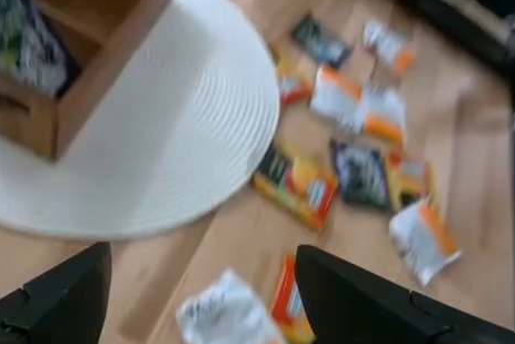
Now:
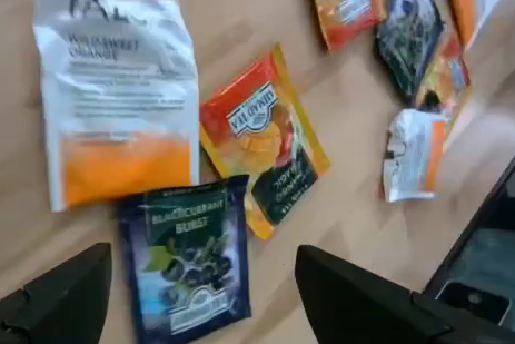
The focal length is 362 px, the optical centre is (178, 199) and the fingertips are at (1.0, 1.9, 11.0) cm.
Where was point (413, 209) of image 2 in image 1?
[451, 274]
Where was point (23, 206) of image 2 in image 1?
out of view
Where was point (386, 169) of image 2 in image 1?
[408, 263]
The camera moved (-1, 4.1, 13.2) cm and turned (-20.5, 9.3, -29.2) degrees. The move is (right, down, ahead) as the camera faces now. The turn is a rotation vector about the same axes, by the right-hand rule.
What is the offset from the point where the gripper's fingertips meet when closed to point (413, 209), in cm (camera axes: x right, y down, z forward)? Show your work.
In image 1: (451, 274)
Lens distortion: small
With the camera's turn undone = (451, 274) rotated by (20.5, -9.3, 29.2) degrees = (328, 240)
Parallax in x = 328 - 413 = -85 px
Pixels from centre = 328 - 178 = 150 px
Depth = (focal length × move right - pixels from centre × move ahead) / parallax = (362 × (-1) - 150 × 13.2) / (-85) = (-362 - 1980) / (-85) = -2342 / (-85) = 27.6 cm
Right of the camera ≈ 18.2 cm
Down from the camera ≈ 0.8 cm
From the fingertips = (right, down, depth) - fingertips = (18.2, 0.8, 27.6) - (1.0, 1.9, 11.0) = (17.2, -1.1, 16.6) cm
Would the fingertips close on that exact spot? no
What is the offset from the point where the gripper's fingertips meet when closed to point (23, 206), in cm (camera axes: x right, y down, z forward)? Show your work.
In image 1: out of view, so can't triangulate
Depth ≈ 12.5 cm
Right of the camera = (x - centre x) × depth / focal length = (23 - 178) × 12.5 / 362 = -5.4 cm
Down from the camera = (y - centre y) × depth / focal length = (206 - 199) × 12.5 / 362 = 0.2 cm
From the fingertips = (right, down, depth) - fingertips = (-5.4, 0.2, 12.5) - (1.0, 1.9, 11.0) = (-6.4, -1.7, 1.5) cm
Would the fingertips close on that exact spot? no
